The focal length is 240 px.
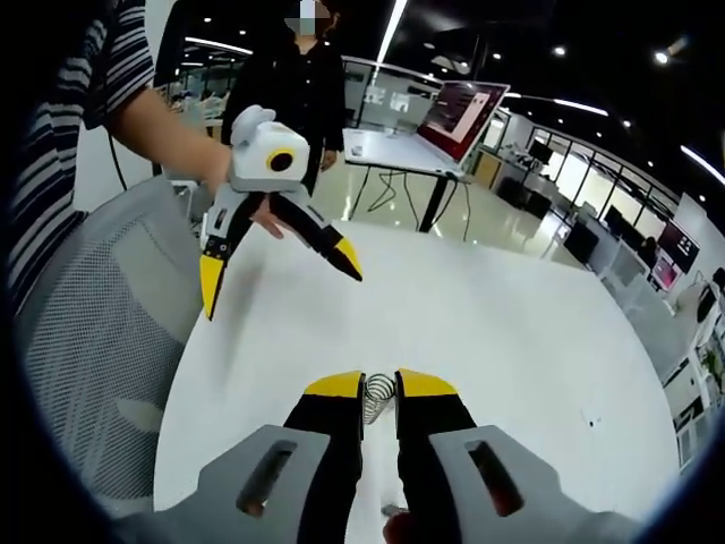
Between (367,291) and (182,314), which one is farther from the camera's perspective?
(367,291)

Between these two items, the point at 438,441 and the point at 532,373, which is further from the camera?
the point at 532,373

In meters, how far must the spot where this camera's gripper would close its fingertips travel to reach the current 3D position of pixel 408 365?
0.160

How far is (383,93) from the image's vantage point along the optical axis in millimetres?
4298

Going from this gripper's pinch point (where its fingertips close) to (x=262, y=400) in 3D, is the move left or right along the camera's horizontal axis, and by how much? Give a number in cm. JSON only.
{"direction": "left", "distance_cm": 11.4}

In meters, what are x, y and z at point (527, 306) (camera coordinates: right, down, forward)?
(0.322, 0.080, 0.417)

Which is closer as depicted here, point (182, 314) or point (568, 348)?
point (182, 314)

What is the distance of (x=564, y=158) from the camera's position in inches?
145.94

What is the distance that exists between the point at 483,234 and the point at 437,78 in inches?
160.16

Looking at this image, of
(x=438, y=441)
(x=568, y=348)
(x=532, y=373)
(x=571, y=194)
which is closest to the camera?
(x=438, y=441)

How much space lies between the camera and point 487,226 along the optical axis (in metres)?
2.938

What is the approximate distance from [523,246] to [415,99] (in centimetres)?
389.4

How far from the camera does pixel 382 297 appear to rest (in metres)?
0.353

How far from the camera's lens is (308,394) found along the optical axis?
3.21 inches

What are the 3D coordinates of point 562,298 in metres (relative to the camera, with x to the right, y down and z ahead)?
(0.502, 0.081, 0.482)

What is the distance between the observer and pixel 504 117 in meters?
4.315

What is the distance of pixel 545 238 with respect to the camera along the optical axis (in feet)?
11.003

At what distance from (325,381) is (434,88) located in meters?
5.838

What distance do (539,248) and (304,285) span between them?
11.900 ft

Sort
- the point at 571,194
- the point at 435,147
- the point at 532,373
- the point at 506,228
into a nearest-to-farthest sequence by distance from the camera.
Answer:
the point at 532,373 < the point at 435,147 < the point at 506,228 < the point at 571,194

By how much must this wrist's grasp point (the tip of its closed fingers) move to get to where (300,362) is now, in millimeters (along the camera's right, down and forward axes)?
(-83, 43, 118)

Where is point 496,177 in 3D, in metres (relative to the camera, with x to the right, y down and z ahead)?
(2.511, -1.820, 4.118)

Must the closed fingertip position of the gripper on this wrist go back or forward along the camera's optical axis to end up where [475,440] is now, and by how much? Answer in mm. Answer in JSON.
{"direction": "back", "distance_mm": 75}

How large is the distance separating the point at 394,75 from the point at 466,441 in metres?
5.892

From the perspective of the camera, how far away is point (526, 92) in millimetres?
3435

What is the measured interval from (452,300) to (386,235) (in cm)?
20.0

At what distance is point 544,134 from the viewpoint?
3.977 m
